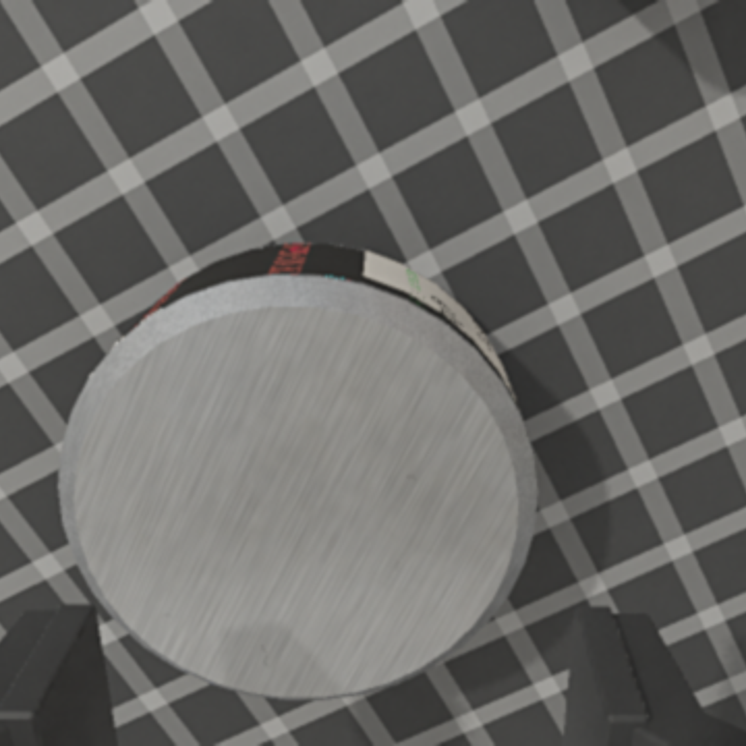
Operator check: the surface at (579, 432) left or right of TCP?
right
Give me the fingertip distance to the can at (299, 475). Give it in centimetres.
3.7
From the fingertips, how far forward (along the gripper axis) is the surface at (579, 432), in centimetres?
6.9
